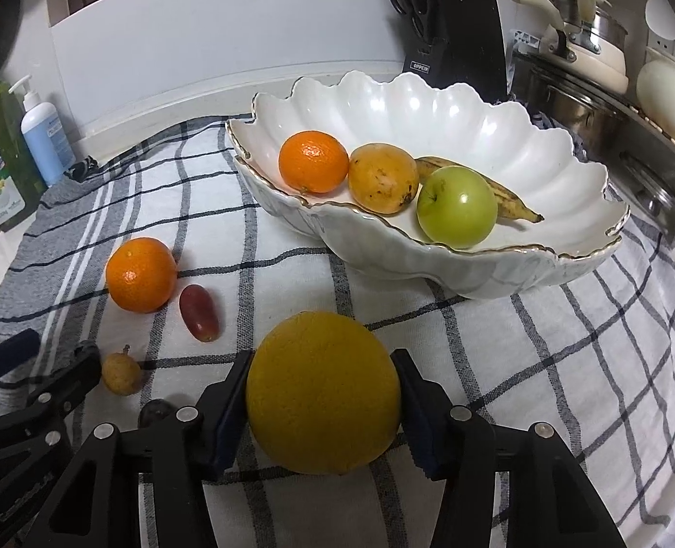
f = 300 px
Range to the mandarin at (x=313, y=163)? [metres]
I'd say 0.180 metres.
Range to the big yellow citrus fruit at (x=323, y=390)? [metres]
I'd say 0.079 metres.
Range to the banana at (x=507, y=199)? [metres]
I'd say 0.175 metres.
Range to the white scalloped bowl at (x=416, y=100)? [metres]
I'd say 0.274 metres.
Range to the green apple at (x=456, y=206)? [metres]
I'd say 0.149 metres.
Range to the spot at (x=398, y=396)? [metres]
I'd say 0.088 metres.
